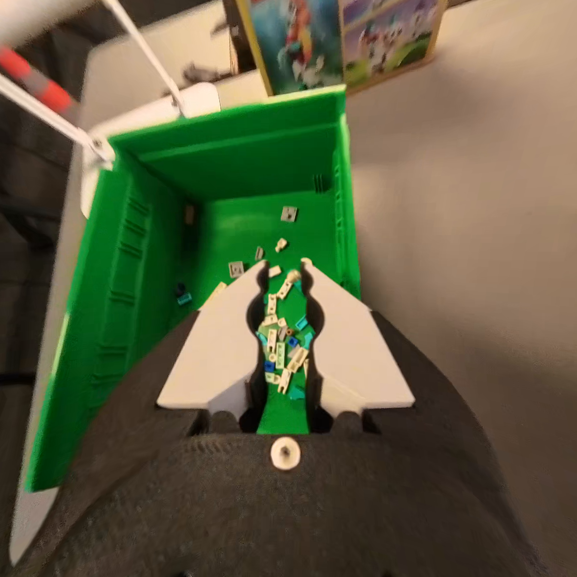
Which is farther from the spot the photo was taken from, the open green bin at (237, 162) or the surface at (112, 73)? It would be the surface at (112, 73).
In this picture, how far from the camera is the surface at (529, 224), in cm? About 22.2 cm from the camera.
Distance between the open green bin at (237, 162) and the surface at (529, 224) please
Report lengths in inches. roughly 11.0 in
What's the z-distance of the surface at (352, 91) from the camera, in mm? About 292 mm from the camera.
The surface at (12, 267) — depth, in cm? Roughly 140.0 cm.
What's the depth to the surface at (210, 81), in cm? The camera is 35.6 cm from the surface at (210, 81).
